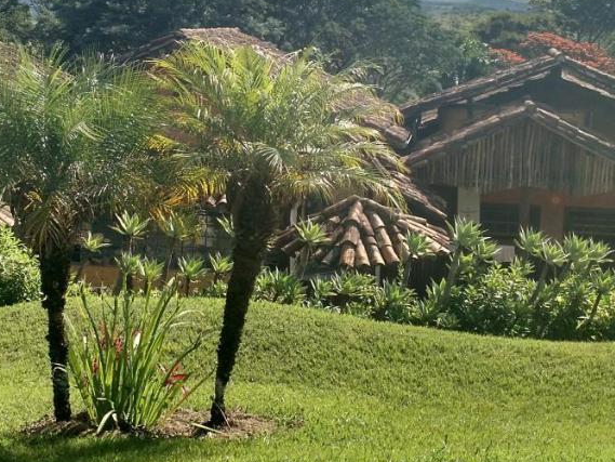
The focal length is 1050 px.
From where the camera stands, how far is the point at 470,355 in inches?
498

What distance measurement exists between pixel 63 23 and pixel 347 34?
1380 centimetres

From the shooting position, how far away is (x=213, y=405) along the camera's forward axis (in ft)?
32.2

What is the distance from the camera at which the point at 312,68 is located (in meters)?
9.87

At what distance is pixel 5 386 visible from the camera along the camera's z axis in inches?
466

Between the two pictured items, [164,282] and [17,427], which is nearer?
[17,427]

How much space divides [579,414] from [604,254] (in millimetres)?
4653

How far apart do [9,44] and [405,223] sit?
24.0 ft

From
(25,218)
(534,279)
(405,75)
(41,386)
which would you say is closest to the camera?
(25,218)

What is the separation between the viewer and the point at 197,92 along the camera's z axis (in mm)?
9695

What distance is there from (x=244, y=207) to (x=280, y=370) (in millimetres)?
3294

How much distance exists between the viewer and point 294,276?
623 inches

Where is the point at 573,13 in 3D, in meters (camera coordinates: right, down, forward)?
(18.07, -14.76, 70.59)

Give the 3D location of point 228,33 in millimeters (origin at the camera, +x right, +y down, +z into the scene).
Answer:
(-2225, -5586, 29480)

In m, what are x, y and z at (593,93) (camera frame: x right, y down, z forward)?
(6.98, -3.35, 25.39)

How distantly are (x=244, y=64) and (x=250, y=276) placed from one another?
1.97 meters

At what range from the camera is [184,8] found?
4400 centimetres

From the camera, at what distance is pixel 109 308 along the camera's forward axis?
13.1 m

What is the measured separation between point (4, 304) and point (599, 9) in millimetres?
61102

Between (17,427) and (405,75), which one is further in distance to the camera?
(405,75)

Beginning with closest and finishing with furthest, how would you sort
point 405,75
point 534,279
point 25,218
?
point 25,218 → point 534,279 → point 405,75

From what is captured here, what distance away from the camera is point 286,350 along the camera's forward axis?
12.8m

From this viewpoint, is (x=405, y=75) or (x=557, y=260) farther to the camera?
(x=405, y=75)
